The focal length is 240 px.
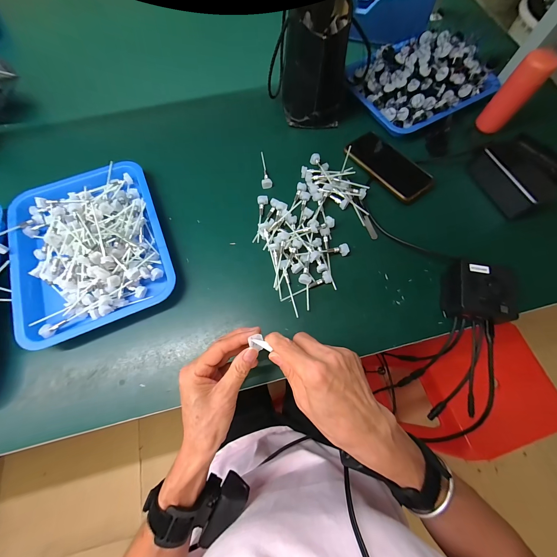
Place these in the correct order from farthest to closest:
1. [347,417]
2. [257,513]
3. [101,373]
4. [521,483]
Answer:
[521,483], [101,373], [257,513], [347,417]

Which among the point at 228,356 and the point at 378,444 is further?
the point at 228,356

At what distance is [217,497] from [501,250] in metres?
0.600

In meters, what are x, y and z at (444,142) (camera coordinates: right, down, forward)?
(0.327, -0.267, 0.481)

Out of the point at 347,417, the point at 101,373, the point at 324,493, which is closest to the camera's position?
the point at 347,417

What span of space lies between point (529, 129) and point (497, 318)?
533 millimetres

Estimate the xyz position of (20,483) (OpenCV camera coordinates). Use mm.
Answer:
(-1022, 812, 967)

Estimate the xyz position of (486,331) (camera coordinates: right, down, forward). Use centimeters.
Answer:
(29.2, 7.4, 34.3)

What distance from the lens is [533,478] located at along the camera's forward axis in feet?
3.308

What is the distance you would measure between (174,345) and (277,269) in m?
0.190

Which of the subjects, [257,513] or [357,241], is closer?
[257,513]

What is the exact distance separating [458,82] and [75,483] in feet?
5.674

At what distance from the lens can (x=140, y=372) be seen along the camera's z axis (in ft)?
1.135

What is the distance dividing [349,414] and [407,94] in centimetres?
58.7

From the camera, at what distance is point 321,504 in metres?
0.253

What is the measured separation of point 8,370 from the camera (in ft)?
1.173

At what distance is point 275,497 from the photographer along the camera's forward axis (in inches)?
10.73

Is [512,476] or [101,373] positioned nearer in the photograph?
[101,373]

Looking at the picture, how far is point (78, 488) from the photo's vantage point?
3.199 ft

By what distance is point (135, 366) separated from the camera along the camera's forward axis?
0.349 m

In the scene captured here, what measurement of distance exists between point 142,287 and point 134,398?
0.512 feet

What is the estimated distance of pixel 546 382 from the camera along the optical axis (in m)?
0.611

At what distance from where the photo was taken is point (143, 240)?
1.321 ft
